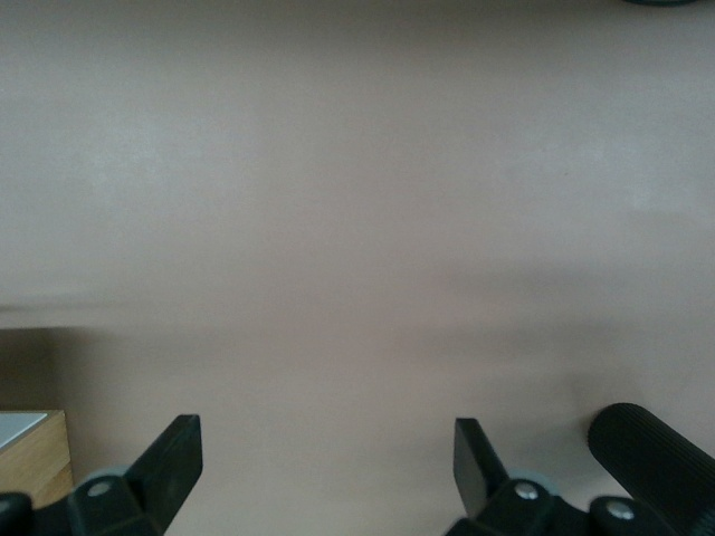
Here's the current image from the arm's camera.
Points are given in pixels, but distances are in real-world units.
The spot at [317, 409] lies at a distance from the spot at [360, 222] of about 254 mm.
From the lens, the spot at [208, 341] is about 559 mm away.
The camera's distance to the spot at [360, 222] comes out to 539 mm.
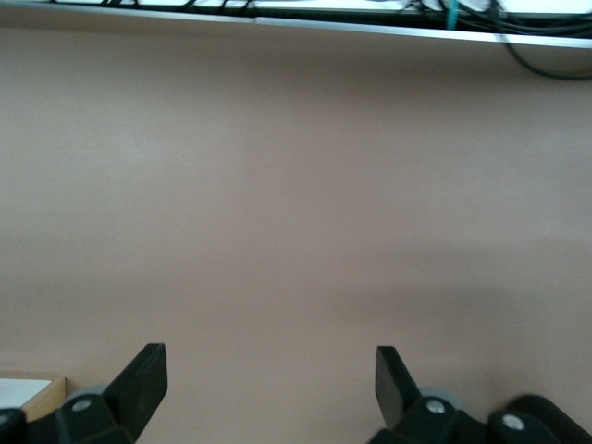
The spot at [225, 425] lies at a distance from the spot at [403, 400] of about 558 mm.
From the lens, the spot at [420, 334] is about 567 mm away.
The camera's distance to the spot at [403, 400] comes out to 112 mm.
